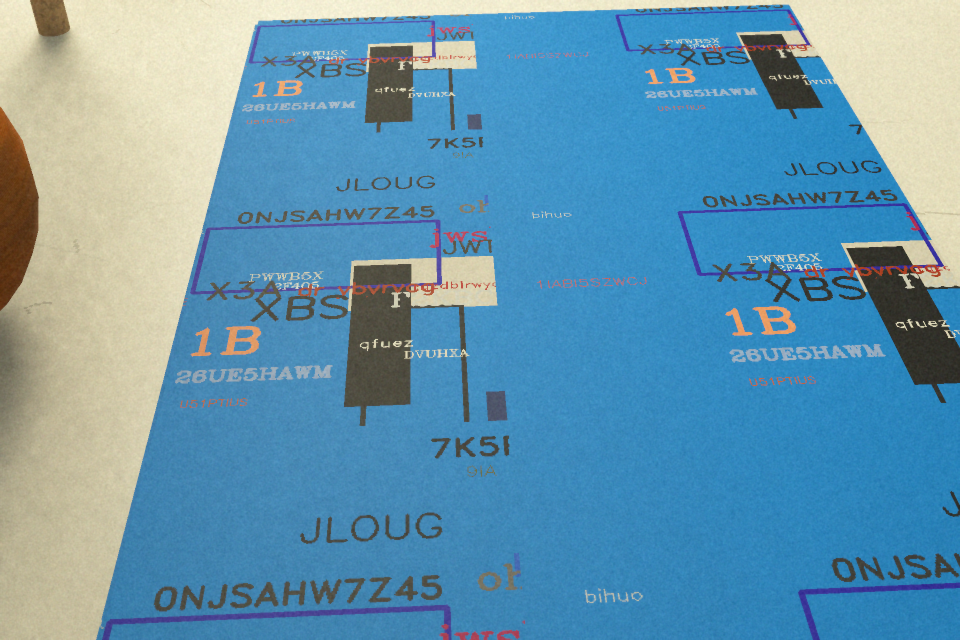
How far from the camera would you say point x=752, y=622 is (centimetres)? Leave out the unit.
15.0
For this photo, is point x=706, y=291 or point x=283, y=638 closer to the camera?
point x=283, y=638
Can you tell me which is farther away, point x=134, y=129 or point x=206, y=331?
point x=134, y=129
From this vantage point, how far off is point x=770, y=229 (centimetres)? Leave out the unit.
22.0
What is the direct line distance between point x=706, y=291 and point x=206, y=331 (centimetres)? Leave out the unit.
8.8
